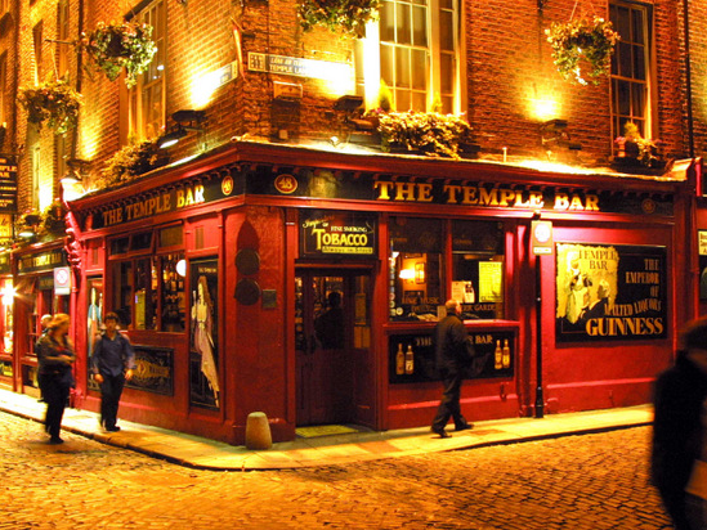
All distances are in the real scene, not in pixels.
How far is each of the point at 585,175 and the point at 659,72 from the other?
10.3ft

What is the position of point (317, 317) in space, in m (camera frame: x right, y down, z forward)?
(-0.56, 0.82, 12.84)

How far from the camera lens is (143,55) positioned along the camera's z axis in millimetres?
13301

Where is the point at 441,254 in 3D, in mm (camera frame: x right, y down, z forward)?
(1402, -175, 12949)

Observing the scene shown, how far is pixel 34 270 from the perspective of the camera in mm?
19629

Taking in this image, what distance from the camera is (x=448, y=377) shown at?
1171cm

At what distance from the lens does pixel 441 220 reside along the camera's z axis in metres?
12.9

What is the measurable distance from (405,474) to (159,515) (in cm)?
298

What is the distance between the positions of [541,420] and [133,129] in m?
9.04

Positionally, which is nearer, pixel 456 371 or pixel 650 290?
pixel 456 371

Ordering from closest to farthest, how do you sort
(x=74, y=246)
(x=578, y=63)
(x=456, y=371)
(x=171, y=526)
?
(x=171, y=526)
(x=456, y=371)
(x=578, y=63)
(x=74, y=246)

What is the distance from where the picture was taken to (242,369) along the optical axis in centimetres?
1134

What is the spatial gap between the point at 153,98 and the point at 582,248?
8.07 m

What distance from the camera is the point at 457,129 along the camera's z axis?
12895mm

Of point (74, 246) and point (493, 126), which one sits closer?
point (493, 126)

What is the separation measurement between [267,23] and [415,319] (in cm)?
492

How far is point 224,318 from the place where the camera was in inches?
458

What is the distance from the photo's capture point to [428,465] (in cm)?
993

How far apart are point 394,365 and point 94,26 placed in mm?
9798

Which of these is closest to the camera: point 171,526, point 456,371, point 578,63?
point 171,526

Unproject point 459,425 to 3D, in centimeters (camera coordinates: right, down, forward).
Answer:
(157, 238, 1204)

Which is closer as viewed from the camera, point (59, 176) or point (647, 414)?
point (647, 414)

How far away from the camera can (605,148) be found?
575 inches
